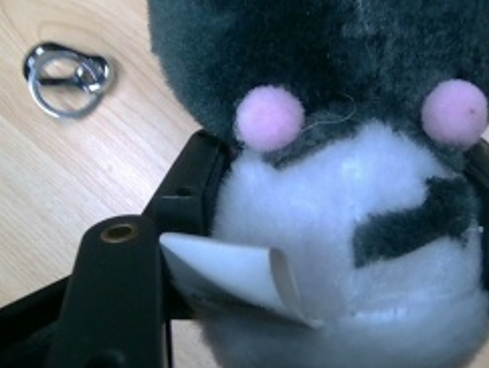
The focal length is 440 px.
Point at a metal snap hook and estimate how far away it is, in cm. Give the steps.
Location: (89, 77)
Edge pixels: (55, 116), (74, 50)
Size in the image = sqrt((74 - 55)**2 + (116 - 50)**2) = 69 px
True size ~ 3.3 cm
Distance = focal length * true size / size in the image = 440 * 3.3 / 69 = 21.0 cm
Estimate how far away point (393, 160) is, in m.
0.073
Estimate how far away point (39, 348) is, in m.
0.062
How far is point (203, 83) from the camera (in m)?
0.078
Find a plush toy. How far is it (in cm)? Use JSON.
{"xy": [336, 5], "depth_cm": 7.1}
